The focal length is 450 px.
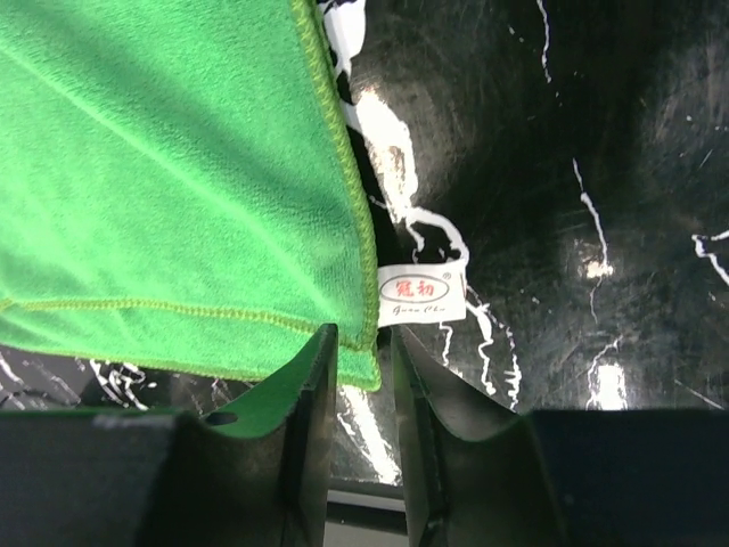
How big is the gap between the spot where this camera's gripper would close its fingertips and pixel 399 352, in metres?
0.021

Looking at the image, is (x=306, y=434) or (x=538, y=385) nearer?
(x=306, y=434)

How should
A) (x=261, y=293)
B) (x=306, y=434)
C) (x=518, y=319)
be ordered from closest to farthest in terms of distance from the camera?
(x=306, y=434) → (x=518, y=319) → (x=261, y=293)

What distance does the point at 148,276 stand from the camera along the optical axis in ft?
0.645

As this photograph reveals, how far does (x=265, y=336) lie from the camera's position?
191mm

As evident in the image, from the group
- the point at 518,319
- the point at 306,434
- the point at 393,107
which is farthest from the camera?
the point at 518,319

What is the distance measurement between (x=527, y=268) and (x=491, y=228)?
0.018 metres

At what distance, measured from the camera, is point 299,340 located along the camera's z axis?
18.6cm

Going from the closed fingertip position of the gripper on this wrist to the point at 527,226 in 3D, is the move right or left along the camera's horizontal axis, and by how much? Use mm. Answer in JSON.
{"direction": "right", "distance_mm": 51}

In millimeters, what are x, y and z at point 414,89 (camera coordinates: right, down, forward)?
(13, -55, 129)

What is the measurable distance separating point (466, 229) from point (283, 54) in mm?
77

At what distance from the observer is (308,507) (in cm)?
8.4

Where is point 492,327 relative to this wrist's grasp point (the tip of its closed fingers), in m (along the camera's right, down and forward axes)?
(0.046, -0.002, 0.011)

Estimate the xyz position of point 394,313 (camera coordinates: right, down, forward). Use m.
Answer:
(0.010, 0.014, 0.172)

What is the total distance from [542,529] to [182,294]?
187 millimetres

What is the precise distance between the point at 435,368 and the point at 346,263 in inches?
2.42

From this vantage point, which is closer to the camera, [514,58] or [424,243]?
[514,58]

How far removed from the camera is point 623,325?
0.142 meters

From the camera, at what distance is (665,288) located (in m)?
0.132

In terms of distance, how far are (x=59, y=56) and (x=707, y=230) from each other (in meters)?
0.207

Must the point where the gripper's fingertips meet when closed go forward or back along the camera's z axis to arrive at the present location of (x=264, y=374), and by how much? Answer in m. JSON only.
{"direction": "forward", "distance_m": 0.056}

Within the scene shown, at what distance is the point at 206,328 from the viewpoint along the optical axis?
0.662 feet

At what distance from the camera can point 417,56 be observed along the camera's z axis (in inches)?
4.91

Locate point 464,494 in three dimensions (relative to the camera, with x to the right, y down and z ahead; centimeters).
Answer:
(1.2, 2.7, 5.6)

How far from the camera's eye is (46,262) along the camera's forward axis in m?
0.216

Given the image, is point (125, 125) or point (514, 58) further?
point (125, 125)

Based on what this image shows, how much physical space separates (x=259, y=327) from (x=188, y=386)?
0.091 meters
